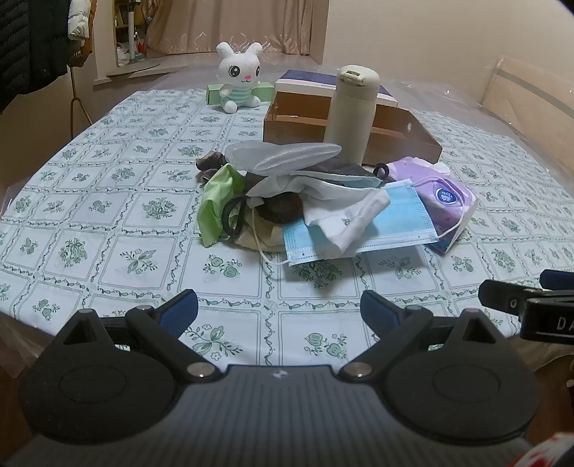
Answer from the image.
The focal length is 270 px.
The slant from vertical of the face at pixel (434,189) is 62°.
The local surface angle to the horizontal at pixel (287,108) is 86°.
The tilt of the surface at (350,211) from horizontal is 37°.
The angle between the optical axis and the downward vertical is 45°.
